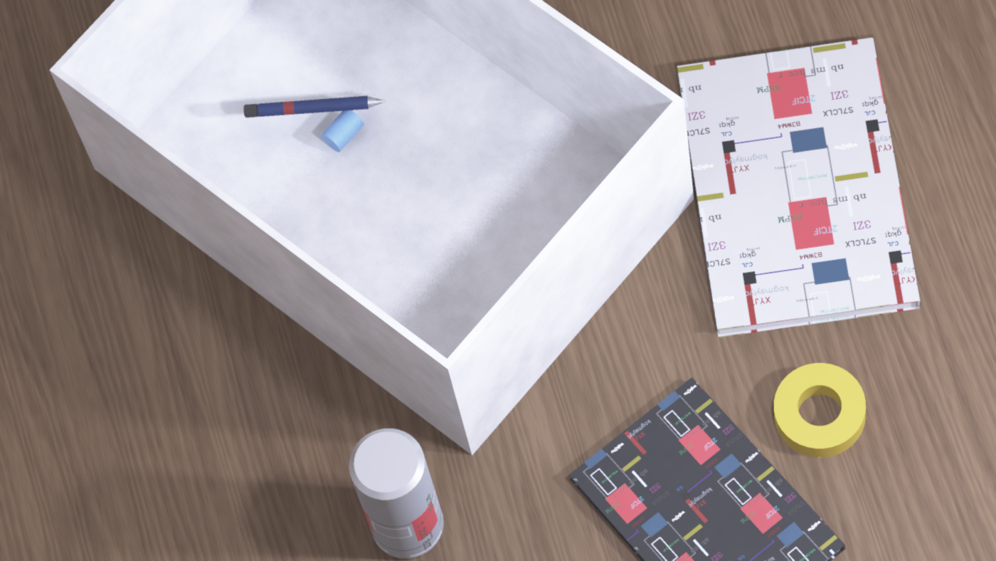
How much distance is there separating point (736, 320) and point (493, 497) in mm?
222

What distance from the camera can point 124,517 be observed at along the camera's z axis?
2667 mm

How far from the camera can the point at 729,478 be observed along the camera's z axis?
262.4 centimetres

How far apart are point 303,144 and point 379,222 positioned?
0.296ft

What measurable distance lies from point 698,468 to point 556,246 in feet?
0.70

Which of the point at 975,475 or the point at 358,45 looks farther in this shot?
the point at 358,45

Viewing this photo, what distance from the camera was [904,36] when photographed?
2763 mm

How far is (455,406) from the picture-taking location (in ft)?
8.45

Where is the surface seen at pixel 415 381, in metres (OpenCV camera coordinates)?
(-0.059, 0.073, 2.603)

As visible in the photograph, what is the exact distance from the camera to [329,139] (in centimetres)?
275.2

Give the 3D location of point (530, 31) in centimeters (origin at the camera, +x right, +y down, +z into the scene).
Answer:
(2.4, -18.3, 266.6)

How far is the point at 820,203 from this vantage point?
2698 mm

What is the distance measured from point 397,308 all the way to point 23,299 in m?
0.29

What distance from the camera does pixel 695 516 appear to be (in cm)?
261.5

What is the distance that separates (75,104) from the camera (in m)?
2.66

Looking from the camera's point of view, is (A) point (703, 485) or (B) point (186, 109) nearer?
(A) point (703, 485)
